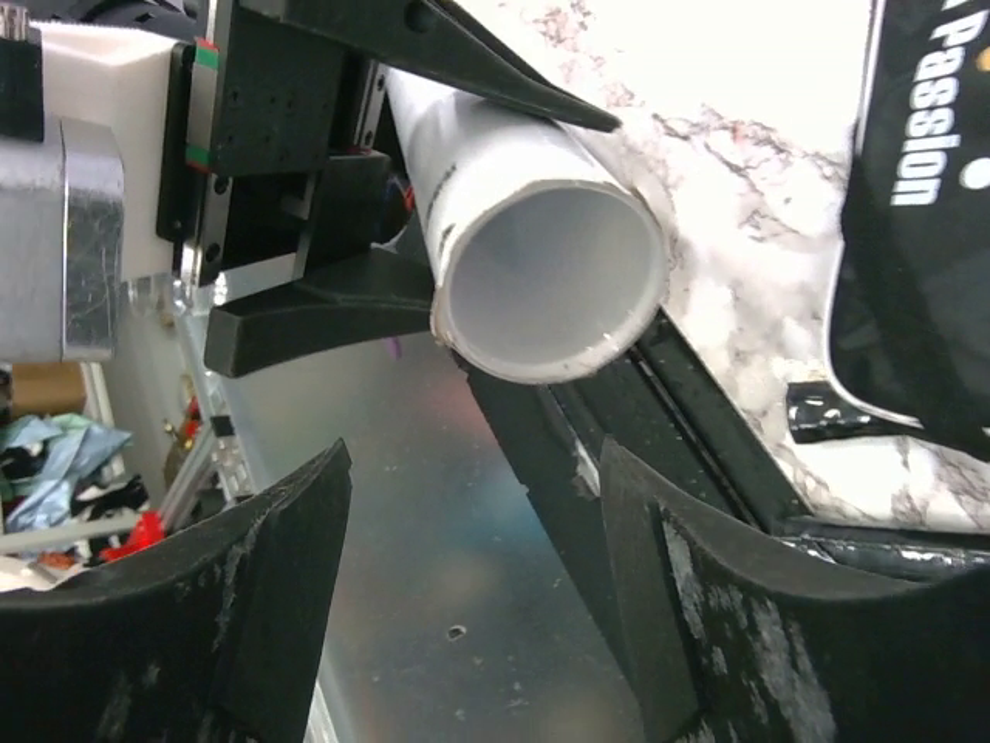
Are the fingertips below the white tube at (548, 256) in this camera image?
Yes.
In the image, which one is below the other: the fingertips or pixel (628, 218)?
The fingertips appear below pixel (628, 218) in the image.
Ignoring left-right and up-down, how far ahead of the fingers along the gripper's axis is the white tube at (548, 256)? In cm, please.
Around 6.7 cm forward.
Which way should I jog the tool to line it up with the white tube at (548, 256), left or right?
Pretty sure it's right.
